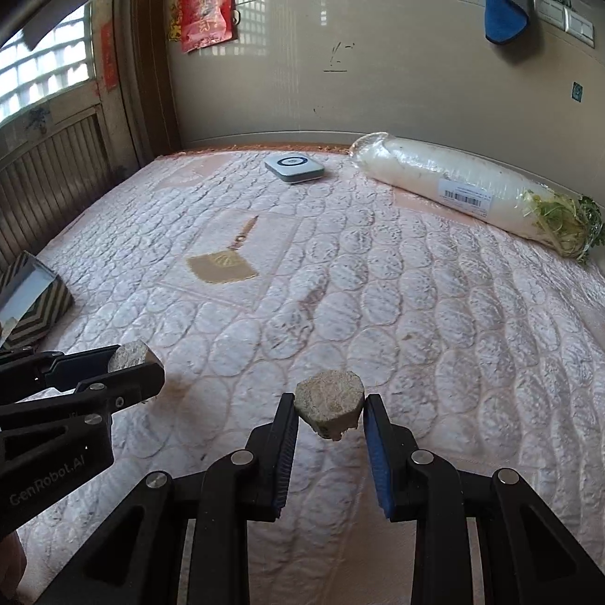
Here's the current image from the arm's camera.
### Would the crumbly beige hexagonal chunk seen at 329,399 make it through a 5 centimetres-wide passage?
Yep.

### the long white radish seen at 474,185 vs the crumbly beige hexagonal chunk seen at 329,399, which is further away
long white radish

